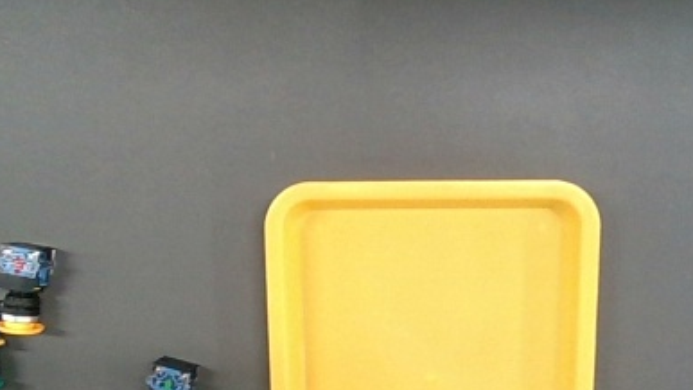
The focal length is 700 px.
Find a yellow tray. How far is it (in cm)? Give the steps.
Position in the image: (428, 378)
Edges: (270, 376), (595, 376)
Span in the image = 595 - 270 = 325 px
Actual span ≈ 26.8 cm
Distance from the camera = focal length × actual span / span in the image = 700 × 26.8 / 325 = 57.7 cm
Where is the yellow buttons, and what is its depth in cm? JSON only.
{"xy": [20, 290], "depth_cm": 58.8}
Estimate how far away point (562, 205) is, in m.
0.556
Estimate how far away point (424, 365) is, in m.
0.600
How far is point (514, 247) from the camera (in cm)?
57.9
